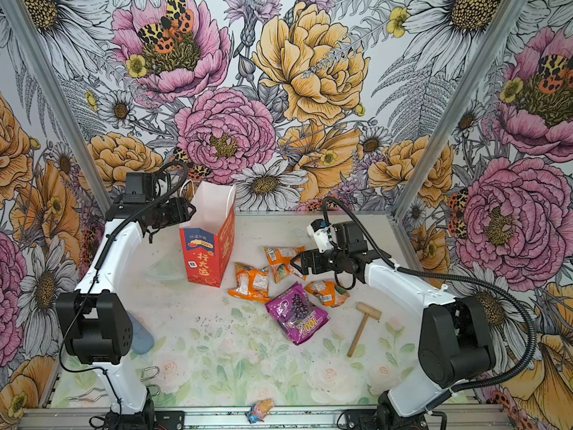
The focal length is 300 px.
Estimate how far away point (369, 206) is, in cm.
127.1
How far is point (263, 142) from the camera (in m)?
1.034
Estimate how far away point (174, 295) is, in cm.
100.7
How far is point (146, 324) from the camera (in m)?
0.936
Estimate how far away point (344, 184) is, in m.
1.181
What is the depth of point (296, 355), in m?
0.874
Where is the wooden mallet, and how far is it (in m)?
(369, 311), 0.942 m
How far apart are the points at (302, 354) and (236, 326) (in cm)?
21.1
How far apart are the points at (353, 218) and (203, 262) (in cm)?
47.5
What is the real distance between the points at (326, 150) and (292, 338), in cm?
64.8
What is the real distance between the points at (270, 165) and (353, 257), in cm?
54.6
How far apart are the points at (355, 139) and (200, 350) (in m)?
0.848
